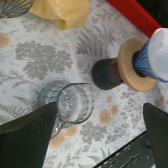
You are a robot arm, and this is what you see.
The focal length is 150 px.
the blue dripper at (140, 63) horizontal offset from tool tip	8 cm right.
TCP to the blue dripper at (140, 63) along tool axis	14 cm.
